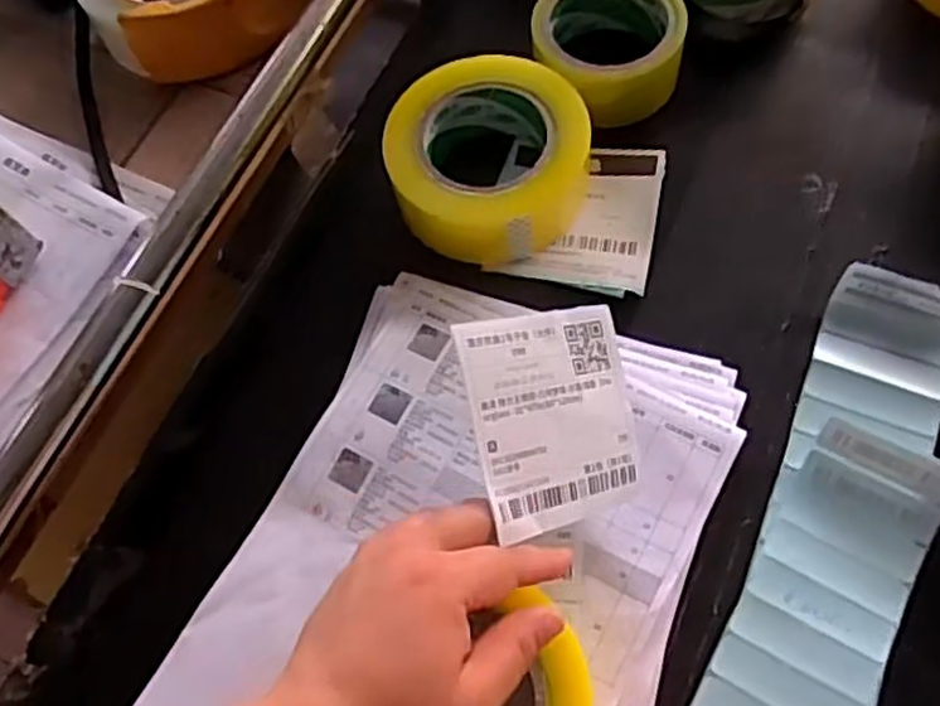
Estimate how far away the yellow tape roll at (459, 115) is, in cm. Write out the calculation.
Edges: (486, 54), (486, 266)
Physical size ≈ 13.1 cm
Apparent size = 266 - 54 = 212 px
Focal length ≈ 850 px
Depth = focal length × physical size / apparent size = 850 × 13.1 / 212 = 52.5 cm
